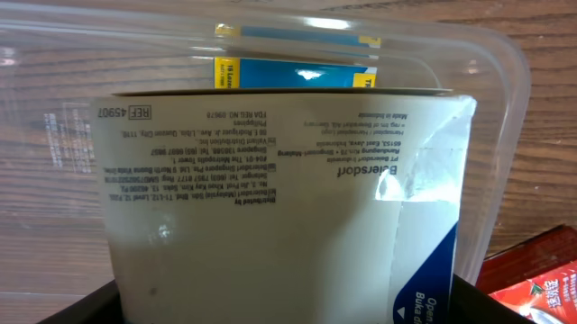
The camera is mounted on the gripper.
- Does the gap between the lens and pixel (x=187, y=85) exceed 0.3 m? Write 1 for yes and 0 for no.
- 0
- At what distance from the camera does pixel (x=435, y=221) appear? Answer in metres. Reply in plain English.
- 0.064 m, roughly.
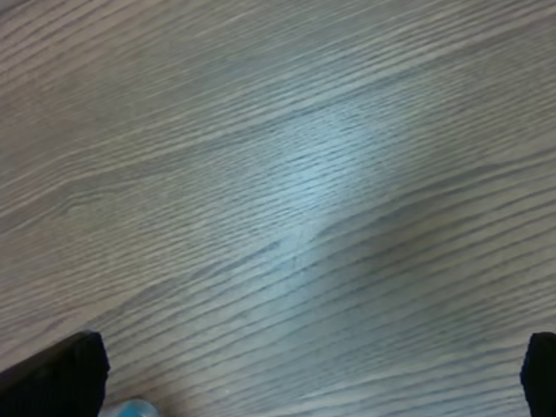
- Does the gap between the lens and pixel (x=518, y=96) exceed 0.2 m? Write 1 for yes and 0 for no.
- 1
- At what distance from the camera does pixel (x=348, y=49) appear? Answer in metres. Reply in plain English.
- 0.320 m, roughly.
